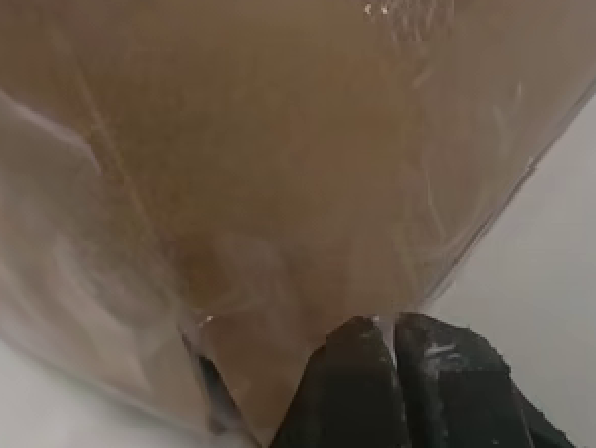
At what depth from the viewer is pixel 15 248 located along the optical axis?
96 mm

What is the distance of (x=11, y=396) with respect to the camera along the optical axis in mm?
127

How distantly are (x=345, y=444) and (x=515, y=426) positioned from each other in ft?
0.048

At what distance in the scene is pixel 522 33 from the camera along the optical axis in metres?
0.123

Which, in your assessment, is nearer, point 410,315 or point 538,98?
point 410,315

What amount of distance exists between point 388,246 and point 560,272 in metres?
0.043

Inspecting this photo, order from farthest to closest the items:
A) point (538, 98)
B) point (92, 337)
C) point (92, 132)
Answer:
point (538, 98), point (92, 337), point (92, 132)

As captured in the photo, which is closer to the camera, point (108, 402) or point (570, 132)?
point (108, 402)

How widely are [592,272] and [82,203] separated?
91 mm

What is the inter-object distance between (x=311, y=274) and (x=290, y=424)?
2.7cm

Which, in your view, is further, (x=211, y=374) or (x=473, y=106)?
(x=473, y=106)

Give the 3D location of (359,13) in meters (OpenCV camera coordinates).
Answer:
(0.007, -0.025, 0.096)

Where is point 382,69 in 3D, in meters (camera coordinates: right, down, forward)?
(0.010, -0.019, 0.099)

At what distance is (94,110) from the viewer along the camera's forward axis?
7.4 cm

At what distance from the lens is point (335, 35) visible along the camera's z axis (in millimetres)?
93

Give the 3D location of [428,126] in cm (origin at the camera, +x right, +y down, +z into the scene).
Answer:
(1.8, -1.3, 10.8)

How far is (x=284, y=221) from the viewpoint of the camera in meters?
0.091

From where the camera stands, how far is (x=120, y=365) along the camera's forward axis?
0.102 metres

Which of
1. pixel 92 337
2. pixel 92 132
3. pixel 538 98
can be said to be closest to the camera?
pixel 92 132

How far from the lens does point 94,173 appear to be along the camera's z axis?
77 millimetres

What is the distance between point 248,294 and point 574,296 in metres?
0.067

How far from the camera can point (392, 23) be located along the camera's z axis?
9.9 cm

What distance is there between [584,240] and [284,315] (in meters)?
0.071
